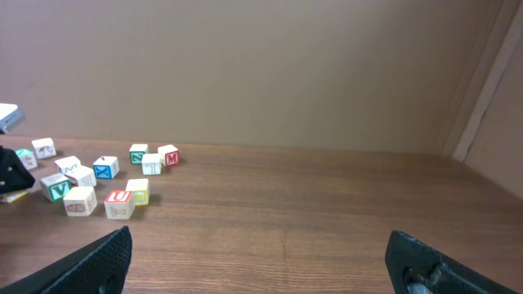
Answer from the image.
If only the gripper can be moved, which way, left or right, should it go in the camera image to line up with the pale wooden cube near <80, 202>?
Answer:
left
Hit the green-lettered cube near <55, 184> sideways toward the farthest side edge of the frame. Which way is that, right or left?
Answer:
right
